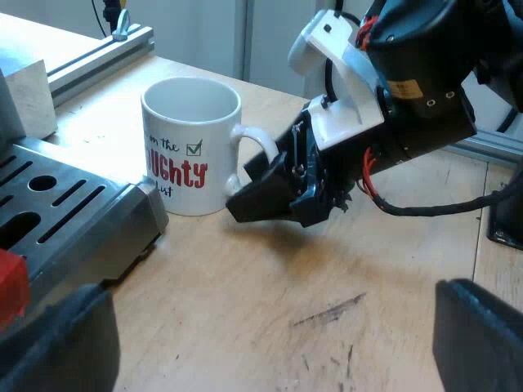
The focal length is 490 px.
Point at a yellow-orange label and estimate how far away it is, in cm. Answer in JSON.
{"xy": [407, 89], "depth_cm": 29.5}
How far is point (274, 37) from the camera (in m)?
1.402
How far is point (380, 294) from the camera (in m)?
0.386
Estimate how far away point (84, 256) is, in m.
0.318
